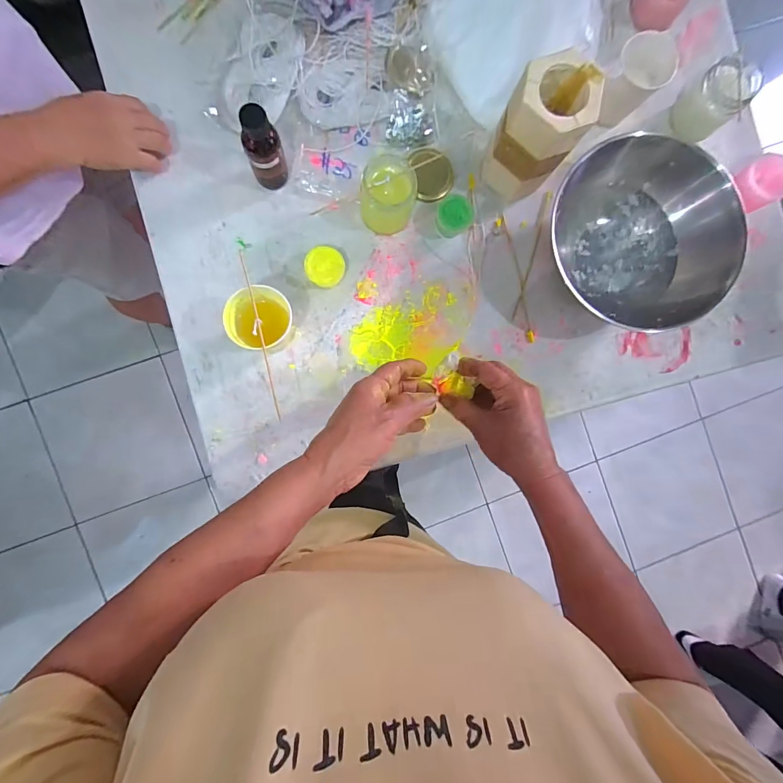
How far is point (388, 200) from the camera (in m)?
0.460
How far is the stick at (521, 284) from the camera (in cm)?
54.8
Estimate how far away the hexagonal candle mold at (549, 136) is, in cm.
47.3
